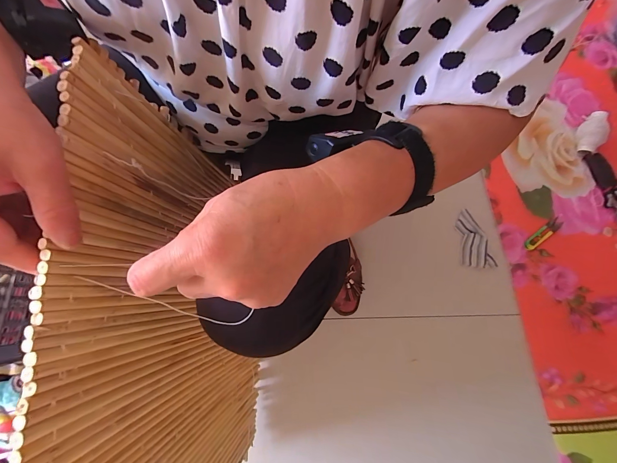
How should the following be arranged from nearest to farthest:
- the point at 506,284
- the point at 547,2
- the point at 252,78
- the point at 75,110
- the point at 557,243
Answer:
the point at 547,2, the point at 75,110, the point at 252,78, the point at 506,284, the point at 557,243

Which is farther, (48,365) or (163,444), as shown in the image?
(163,444)

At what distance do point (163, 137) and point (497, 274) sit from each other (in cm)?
70.6

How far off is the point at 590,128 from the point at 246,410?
3.250 feet

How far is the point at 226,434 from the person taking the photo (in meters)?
0.414

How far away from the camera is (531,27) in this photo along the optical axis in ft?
0.577

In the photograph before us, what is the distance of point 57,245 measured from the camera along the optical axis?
17.5cm

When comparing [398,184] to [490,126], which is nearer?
[398,184]

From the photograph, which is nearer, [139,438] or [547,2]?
[547,2]

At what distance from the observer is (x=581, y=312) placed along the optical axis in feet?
2.055

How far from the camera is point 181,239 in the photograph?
0.143 meters

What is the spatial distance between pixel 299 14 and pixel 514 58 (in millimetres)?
148

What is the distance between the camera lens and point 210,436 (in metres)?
0.364

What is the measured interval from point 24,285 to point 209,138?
17.39 inches

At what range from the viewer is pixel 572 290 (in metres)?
0.612

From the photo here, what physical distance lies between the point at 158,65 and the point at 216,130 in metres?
0.085

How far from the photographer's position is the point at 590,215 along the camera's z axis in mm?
627

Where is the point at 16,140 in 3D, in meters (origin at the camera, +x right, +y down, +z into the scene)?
(-0.166, -0.052, 0.159)

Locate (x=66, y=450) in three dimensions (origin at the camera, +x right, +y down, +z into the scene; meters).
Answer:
(-0.153, 0.138, 0.176)

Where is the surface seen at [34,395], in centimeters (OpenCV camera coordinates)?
(-15.8, 9.4, 16.1)

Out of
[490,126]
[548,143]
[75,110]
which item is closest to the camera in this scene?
[75,110]

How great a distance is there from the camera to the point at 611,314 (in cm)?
56.0

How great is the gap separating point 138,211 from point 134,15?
6.06 inches
